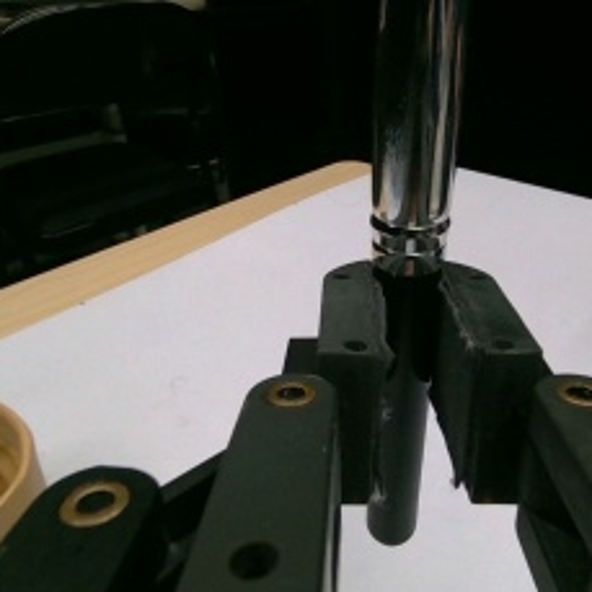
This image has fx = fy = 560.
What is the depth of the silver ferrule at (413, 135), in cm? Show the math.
Real size ≈ 1.2 cm
Edge pixels: (375, 133), (452, 139)
Apparent size = √((452 - 375)² + (139 - 133)²) = 77 px
Distance = focal length · real size / apparent size = 560 · 1.2 / 77 = 8.7 cm
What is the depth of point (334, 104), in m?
1.36
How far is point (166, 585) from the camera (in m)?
0.06
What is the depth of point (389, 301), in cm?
9.9
